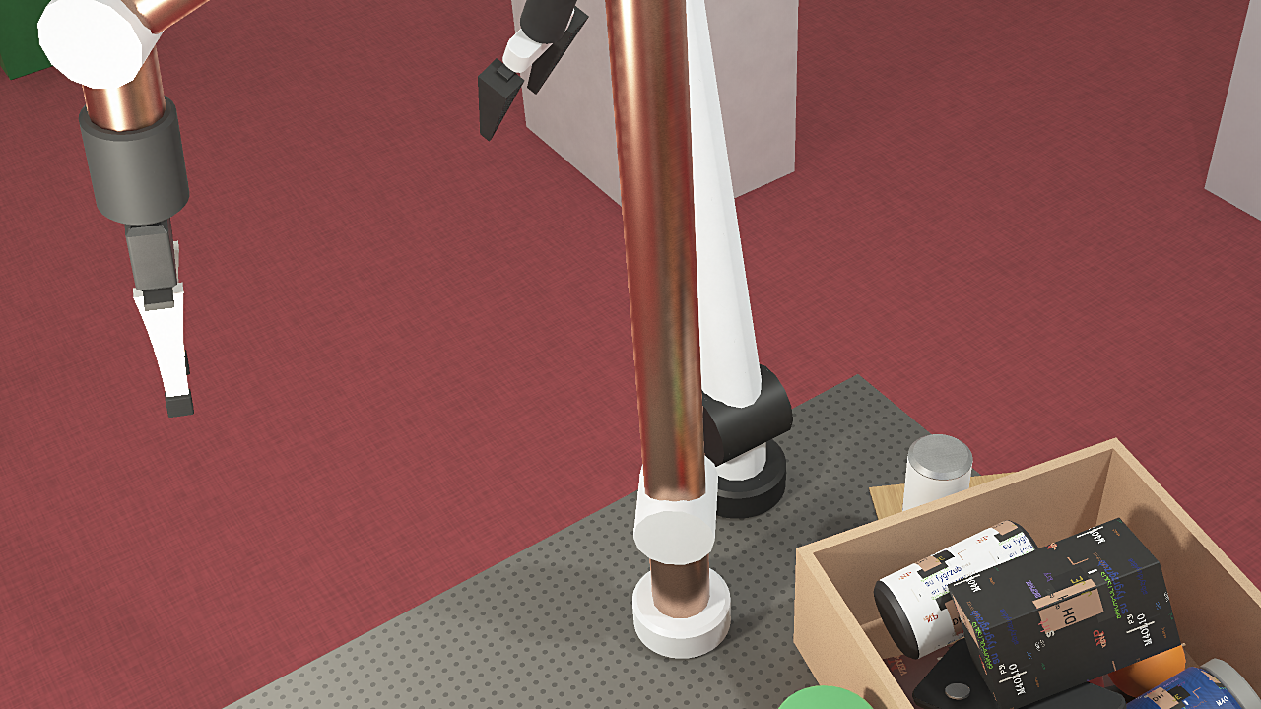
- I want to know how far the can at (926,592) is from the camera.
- About 1124 millimetres.
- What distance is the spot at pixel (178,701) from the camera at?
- About 2301 millimetres.
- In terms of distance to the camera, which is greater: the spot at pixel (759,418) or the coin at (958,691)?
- The spot at pixel (759,418).
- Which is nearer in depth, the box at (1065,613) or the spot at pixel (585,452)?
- The box at (1065,613).
